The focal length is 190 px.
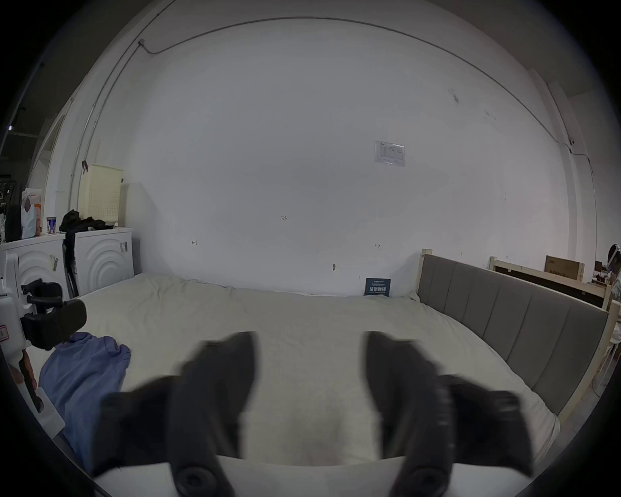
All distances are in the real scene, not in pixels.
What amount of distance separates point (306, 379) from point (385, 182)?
1177mm

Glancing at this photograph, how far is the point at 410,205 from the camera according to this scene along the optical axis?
1157mm

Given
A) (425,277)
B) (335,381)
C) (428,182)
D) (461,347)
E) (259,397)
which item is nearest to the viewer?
(259,397)

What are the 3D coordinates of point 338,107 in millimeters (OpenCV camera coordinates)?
(192, -986, 1087)

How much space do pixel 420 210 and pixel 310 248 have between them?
810 mm

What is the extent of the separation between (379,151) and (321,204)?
21.68 inches

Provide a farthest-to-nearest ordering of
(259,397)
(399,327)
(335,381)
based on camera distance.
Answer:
1. (399,327)
2. (335,381)
3. (259,397)

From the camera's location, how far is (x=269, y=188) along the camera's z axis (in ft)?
3.775

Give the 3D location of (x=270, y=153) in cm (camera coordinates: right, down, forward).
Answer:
(-26.3, -61.9, 112.6)

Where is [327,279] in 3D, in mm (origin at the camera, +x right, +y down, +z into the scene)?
(109, 202, 1205)

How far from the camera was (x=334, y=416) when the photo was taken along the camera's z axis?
0.315 m

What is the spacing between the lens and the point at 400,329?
710 millimetres

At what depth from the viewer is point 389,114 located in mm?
1087

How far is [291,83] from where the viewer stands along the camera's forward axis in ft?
3.467

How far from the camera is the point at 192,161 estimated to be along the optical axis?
1.126 meters

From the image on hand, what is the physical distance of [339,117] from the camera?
3.596 feet

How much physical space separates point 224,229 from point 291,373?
1006mm

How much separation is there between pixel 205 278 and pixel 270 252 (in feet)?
1.725

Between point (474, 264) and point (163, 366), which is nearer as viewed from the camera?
point (163, 366)

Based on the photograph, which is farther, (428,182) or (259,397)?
(428,182)

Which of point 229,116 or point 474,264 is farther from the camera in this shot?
point 474,264

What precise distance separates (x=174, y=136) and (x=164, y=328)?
143.0 cm

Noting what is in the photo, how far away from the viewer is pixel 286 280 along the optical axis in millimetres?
1206
